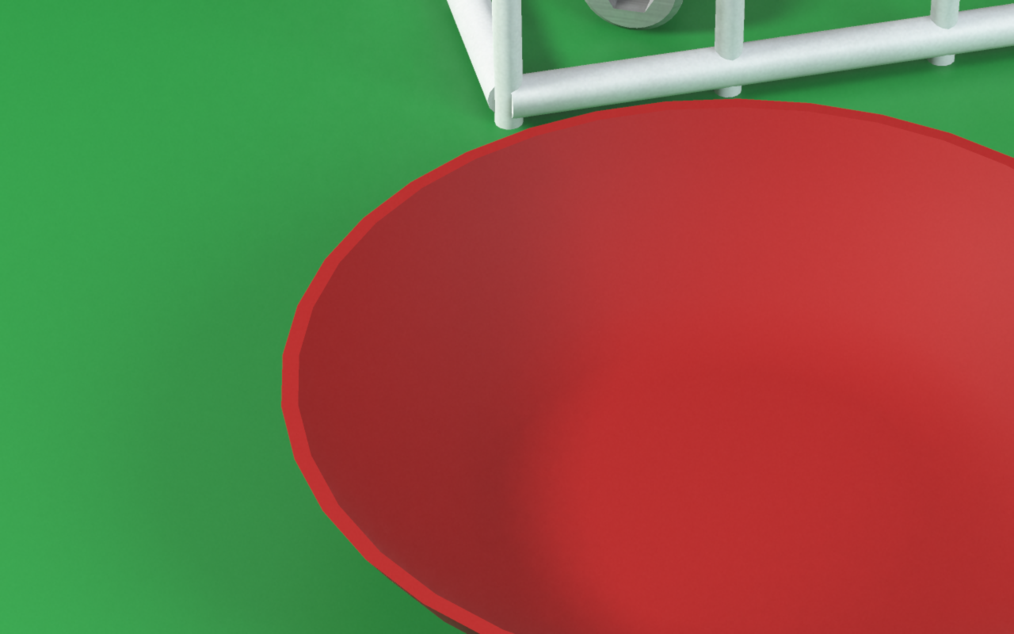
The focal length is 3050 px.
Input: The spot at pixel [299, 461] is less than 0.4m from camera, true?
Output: nope
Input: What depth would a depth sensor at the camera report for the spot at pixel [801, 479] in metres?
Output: 0.570m.
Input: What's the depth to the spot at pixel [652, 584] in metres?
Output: Roughly 0.549m from the viewpoint.
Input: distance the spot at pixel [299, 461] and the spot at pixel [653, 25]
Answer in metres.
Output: roughly 0.202m
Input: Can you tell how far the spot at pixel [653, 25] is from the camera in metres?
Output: I'd estimate 0.695m.
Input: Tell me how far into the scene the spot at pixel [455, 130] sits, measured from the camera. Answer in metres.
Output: 0.668m.
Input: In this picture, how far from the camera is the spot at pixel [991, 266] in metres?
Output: 0.593m or so.
